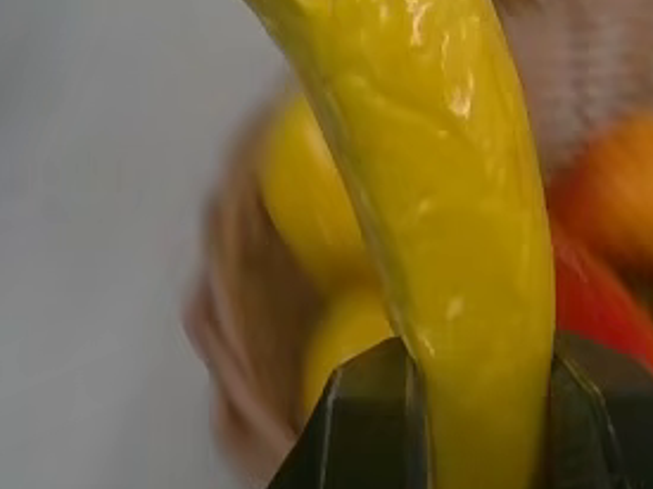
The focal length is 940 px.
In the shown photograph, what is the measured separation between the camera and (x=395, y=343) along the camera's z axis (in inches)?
3.54

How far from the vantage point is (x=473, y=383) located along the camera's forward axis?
0.261 feet

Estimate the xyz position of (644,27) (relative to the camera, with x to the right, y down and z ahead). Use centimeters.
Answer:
(9.5, -6.5, 27.4)

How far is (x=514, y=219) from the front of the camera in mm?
80

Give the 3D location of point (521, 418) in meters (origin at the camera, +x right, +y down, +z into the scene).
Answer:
(0.017, 0.015, 0.081)

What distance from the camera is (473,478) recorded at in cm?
8.2

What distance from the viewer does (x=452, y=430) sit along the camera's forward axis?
8.1cm

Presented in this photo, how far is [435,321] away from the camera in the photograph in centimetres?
7.9

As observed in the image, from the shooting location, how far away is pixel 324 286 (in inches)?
9.40

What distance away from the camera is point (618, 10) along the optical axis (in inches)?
10.86

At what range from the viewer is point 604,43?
0.908ft

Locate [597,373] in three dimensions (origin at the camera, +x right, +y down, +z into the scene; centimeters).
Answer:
(2.4, 1.1, 7.9)

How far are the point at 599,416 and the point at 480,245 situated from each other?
1.7cm
